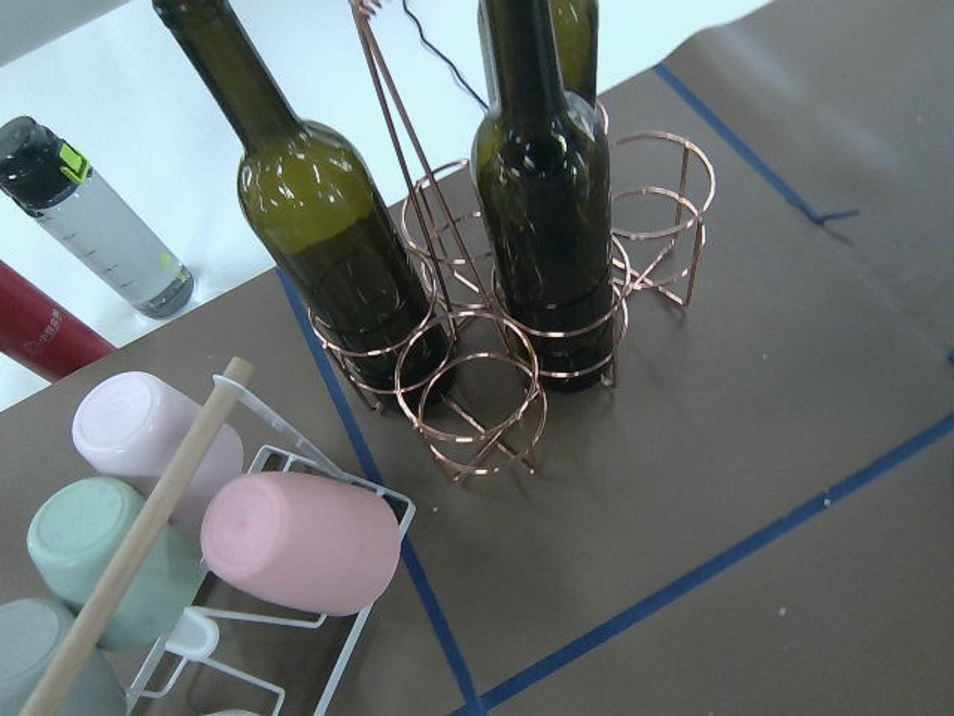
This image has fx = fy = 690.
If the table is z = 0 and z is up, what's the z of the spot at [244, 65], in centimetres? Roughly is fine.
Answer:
29 centimetres
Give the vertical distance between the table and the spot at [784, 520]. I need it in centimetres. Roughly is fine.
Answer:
0 centimetres
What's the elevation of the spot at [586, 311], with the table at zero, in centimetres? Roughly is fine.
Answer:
10 centimetres
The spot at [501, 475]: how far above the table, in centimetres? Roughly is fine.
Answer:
0 centimetres
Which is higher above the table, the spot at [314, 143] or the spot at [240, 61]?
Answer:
the spot at [240, 61]
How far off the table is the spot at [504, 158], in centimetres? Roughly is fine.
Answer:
23 centimetres
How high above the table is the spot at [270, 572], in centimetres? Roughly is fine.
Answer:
14 centimetres
